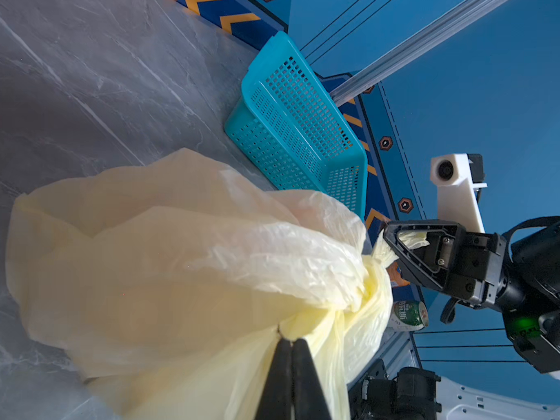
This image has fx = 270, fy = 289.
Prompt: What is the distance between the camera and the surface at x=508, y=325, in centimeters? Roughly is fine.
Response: 31cm

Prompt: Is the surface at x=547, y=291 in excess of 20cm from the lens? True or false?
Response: true

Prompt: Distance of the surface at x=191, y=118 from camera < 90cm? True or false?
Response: true

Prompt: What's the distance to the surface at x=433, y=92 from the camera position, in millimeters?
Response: 759mm

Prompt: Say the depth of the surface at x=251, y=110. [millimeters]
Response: 405mm

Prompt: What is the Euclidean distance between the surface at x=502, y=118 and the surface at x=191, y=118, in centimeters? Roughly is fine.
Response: 74cm

